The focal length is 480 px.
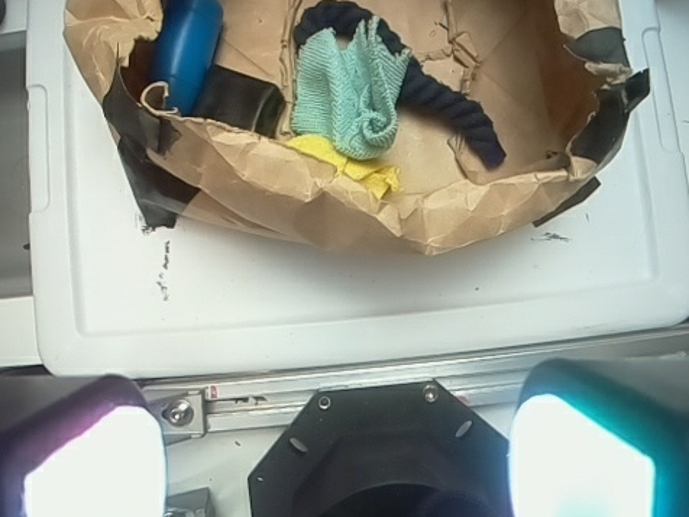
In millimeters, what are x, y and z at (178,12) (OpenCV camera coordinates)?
(-93, -138, 254)

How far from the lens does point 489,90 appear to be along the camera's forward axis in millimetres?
291

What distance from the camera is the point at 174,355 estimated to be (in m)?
0.28

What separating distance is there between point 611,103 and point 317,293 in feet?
0.59

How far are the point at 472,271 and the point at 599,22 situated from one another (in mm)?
149

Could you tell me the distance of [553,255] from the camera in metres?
0.29

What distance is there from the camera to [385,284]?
28.9 cm

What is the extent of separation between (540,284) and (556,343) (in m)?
0.04

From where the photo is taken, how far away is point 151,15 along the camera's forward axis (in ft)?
0.64

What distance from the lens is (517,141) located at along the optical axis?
289 mm

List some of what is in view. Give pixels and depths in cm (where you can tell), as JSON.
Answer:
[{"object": "blue cloth", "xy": [349, 99], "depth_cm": 25.2}, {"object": "brown paper nest", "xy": [316, 193]}]

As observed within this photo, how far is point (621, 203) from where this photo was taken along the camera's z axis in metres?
0.30

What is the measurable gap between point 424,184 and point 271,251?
10.0 centimetres

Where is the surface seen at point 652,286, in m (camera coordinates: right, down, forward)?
(0.192, 0.018, 0.297)

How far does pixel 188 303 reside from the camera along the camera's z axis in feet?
0.93
